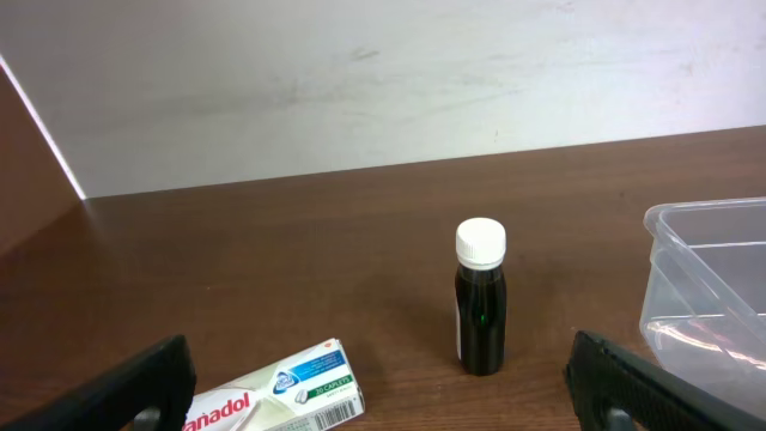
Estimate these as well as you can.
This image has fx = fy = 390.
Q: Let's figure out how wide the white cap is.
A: around 2.9 cm
